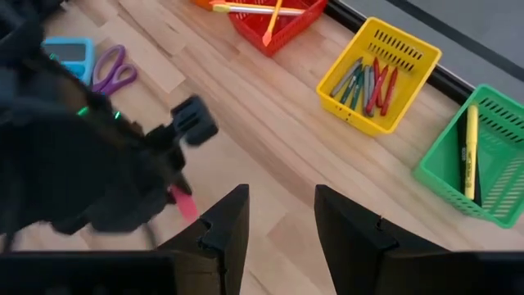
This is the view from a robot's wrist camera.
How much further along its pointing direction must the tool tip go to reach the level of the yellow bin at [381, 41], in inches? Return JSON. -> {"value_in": 13.4}
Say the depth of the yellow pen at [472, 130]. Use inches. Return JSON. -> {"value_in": 13.9}
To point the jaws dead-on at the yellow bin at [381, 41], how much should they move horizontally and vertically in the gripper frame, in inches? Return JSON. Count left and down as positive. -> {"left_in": -6.9, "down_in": -2.6}
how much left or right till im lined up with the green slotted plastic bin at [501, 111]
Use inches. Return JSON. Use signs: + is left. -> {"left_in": -12.2}
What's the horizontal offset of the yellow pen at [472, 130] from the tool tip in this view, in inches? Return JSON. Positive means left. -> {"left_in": -10.8}
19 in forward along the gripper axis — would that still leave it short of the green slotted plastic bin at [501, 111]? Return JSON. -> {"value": false}
